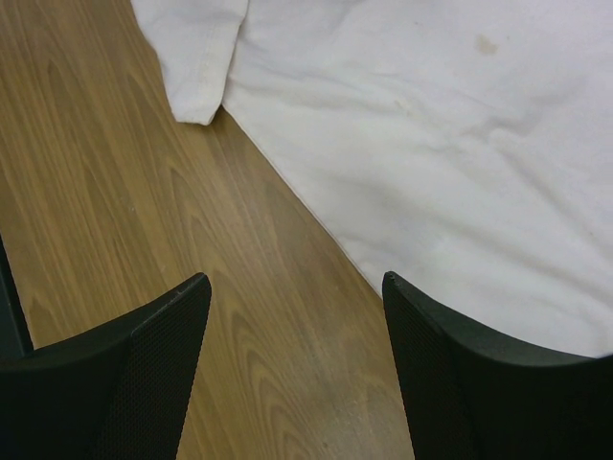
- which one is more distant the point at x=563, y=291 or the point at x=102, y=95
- The point at x=102, y=95.
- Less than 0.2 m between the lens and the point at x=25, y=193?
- Nope.
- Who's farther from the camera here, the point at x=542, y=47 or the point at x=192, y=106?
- The point at x=192, y=106.
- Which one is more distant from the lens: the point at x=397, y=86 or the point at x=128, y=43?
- The point at x=128, y=43.
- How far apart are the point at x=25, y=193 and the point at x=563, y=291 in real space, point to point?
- 0.436 m.
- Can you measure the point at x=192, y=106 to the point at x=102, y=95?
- 0.100 m.
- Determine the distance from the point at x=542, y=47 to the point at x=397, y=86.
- 0.092 m.
